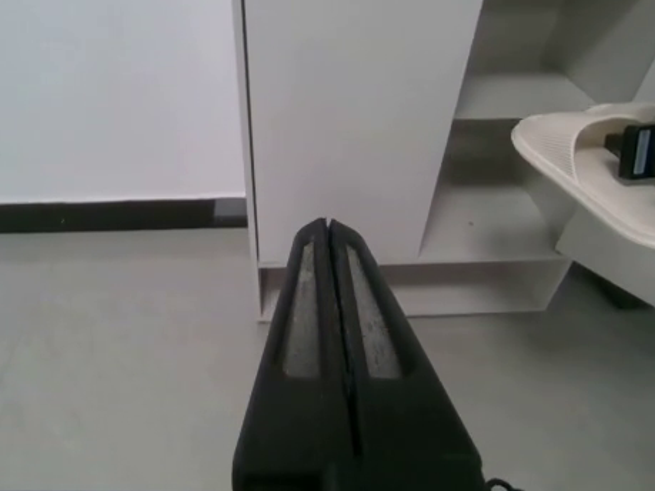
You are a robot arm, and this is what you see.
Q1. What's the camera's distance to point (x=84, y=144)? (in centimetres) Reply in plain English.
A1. Roughly 74.6 cm from the viewpoint.

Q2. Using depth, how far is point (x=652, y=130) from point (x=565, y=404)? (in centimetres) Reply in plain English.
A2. About 46.6 cm, straight-line.

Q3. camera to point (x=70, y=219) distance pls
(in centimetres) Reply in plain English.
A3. 81.8 cm from the camera.

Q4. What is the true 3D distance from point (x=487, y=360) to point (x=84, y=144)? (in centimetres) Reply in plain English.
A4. Around 73.5 cm, point to point.

